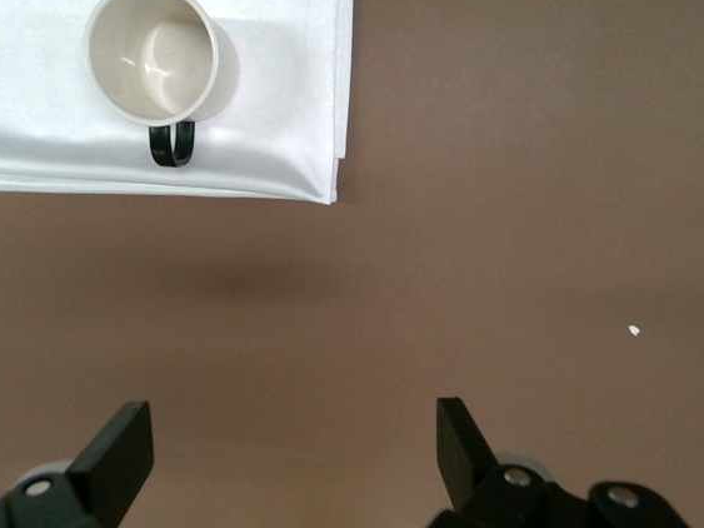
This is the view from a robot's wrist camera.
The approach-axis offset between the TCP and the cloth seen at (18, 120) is 0.276 m.
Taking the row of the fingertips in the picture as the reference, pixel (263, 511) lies below it.
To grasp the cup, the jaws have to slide left.
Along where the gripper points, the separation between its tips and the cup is 0.268 m.
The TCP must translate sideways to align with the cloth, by 0.259 m to the left.
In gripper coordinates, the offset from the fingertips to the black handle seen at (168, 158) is 0.110 m to the left, 0.090 m up and 0.220 m forward.
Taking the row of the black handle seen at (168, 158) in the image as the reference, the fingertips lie below it.
